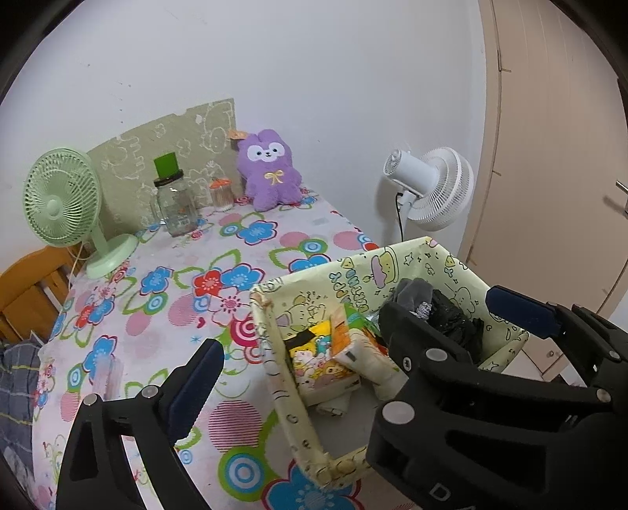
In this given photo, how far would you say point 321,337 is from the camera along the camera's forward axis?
0.216 metres

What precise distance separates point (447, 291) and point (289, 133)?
582 mm

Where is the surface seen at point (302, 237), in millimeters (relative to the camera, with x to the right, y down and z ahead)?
(-26, -66, 432)

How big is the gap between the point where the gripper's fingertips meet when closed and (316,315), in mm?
101

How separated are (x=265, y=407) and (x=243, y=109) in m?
0.636

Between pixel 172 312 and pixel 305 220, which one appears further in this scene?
pixel 305 220

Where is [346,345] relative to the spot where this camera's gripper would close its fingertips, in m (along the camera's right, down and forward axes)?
(0.022, 0.017, 0.038)

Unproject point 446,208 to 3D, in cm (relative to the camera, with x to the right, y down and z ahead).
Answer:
(35.7, -18.2, 58.2)

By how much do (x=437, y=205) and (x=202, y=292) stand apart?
62.4cm

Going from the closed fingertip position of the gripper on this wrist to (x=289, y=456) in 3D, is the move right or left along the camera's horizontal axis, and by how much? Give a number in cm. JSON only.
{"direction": "left", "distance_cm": 2.4}

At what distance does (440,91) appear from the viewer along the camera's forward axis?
63.5 cm

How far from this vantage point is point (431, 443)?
0.124 ft

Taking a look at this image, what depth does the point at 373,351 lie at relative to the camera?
0.169 m

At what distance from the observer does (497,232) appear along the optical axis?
35.20 inches

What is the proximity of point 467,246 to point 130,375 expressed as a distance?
141.3 cm

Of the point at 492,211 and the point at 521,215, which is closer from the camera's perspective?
the point at 521,215

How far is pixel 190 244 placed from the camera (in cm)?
44.8

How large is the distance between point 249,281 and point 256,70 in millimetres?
538

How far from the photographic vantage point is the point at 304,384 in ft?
0.588

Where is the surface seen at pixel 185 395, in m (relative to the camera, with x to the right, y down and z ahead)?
(-0.048, 0.045, 0.072)

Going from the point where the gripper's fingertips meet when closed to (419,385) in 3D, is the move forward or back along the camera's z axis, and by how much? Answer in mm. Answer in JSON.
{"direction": "back", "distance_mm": 74}

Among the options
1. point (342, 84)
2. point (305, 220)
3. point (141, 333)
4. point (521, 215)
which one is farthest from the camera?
point (521, 215)

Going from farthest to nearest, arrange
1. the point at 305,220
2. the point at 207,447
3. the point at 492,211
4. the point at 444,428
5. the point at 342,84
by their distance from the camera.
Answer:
the point at 492,211
the point at 342,84
the point at 305,220
the point at 207,447
the point at 444,428

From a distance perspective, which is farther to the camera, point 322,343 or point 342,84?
point 342,84

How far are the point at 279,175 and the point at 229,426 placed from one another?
492 millimetres

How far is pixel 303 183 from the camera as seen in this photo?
2.256 ft

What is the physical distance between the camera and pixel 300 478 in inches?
5.93
